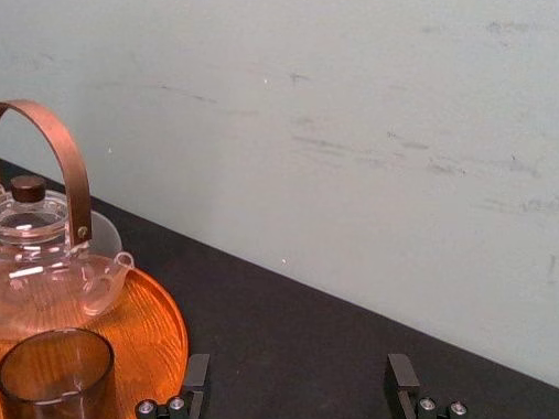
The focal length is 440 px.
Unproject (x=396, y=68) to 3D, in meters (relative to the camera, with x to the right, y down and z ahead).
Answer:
(0.104, -0.124, 0.391)

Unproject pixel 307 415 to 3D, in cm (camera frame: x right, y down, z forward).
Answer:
(2.1, 15.6, 32.0)

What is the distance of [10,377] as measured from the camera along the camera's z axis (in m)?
0.260

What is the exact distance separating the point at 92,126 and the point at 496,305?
0.560 m

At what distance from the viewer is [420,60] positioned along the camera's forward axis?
1.241 feet

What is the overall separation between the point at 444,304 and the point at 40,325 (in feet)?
1.195

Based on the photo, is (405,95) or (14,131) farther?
(14,131)

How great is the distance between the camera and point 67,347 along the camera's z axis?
11.46 inches

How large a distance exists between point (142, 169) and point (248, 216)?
176mm

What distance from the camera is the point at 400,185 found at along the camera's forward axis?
0.416 meters

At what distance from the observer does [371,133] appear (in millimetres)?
418

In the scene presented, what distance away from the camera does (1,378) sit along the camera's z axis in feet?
0.805

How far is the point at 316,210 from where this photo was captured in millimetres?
470

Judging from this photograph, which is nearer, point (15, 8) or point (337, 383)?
point (337, 383)

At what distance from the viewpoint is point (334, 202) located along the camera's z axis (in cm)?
45.6

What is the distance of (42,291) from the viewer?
33.8 cm

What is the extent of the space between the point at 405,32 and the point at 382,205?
156 millimetres

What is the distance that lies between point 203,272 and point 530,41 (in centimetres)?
37.8

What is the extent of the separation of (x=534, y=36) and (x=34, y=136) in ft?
2.237

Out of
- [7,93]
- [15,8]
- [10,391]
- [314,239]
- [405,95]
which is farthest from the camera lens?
[7,93]

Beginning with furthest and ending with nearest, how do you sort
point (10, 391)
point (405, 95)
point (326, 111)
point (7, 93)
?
point (7, 93) > point (326, 111) > point (405, 95) > point (10, 391)

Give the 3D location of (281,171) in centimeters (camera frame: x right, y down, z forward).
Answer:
(0.3, -4.1, 48.0)

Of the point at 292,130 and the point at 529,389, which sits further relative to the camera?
the point at 292,130
